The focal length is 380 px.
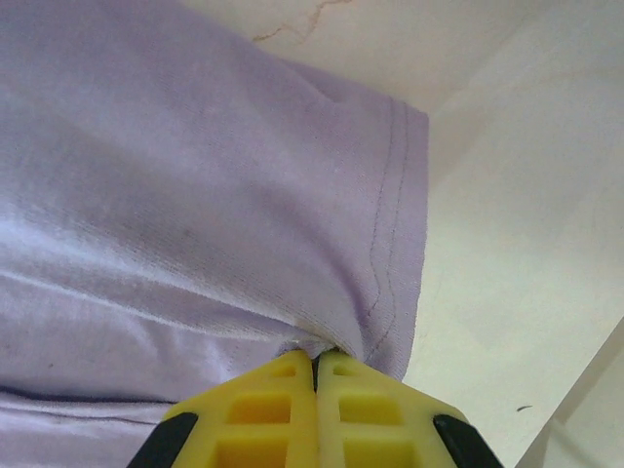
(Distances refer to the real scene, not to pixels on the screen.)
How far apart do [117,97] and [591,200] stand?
230mm

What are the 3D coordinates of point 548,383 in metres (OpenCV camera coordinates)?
(0.171, 0.108, 0.273)

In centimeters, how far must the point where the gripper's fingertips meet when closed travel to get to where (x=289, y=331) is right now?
1.2

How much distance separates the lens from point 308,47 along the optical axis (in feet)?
0.433

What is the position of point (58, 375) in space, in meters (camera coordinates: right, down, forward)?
(-0.106, 0.060, 0.159)

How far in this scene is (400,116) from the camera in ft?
0.489

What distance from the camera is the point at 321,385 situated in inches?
2.87

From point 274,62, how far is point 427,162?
0.070 meters

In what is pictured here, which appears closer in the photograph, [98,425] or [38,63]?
[38,63]

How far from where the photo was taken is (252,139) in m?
0.124

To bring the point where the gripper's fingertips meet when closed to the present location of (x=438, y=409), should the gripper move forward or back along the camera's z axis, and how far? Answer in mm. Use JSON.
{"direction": "back", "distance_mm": 29}

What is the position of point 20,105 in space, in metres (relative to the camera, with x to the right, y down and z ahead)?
(-0.080, -0.035, 0.105)

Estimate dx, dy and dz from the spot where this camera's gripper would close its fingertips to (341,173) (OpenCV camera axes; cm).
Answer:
(1.0, -5.5, 4.2)

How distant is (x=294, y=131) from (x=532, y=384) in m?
0.254

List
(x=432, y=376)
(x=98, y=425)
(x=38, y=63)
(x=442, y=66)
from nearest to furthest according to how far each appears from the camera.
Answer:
(x=38, y=63) → (x=442, y=66) → (x=98, y=425) → (x=432, y=376)

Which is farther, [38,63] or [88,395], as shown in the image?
[88,395]

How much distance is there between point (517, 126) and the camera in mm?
171

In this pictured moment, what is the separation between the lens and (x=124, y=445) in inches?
7.25

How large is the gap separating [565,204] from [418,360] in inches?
4.57

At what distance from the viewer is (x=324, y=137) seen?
136mm

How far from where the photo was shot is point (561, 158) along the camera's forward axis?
0.612ft

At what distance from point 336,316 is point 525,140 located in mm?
136

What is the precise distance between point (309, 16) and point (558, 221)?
0.168 meters

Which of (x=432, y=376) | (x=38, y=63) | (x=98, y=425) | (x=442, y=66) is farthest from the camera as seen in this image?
(x=432, y=376)

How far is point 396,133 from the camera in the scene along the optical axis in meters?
0.148

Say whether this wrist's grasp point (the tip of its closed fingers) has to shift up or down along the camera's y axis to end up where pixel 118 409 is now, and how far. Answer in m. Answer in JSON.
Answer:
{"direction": "down", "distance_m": 0.047}
